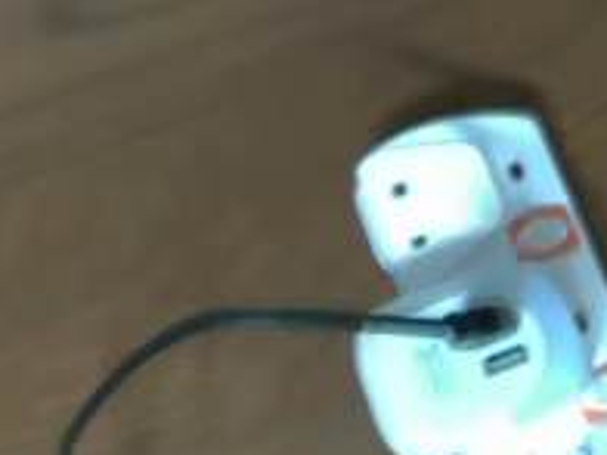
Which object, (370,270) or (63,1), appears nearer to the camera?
(370,270)

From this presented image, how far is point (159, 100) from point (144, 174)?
0.031 m

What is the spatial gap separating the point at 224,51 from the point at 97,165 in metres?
0.071

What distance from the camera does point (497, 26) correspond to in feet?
1.220

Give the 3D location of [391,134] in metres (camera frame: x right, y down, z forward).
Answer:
(0.034, -0.036, 0.380)

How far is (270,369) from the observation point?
385 mm

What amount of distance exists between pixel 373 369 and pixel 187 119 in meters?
0.147

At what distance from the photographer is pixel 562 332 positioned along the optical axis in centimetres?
29.7

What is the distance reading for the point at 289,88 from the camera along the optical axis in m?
0.397

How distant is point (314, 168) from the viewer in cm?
38.9

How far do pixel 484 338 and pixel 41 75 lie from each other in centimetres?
23.4

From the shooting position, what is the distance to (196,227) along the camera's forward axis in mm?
402

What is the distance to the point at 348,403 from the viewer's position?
0.374m

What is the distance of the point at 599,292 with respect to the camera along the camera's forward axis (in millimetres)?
330

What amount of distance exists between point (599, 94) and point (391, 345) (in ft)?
0.411

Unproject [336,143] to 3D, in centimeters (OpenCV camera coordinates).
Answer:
(1.3, -3.3, 38.7)

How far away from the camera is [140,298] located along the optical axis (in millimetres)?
406

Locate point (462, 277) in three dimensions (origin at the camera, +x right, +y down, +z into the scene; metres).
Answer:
(0.051, 0.015, 0.317)

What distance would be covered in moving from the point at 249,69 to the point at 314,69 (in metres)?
0.028
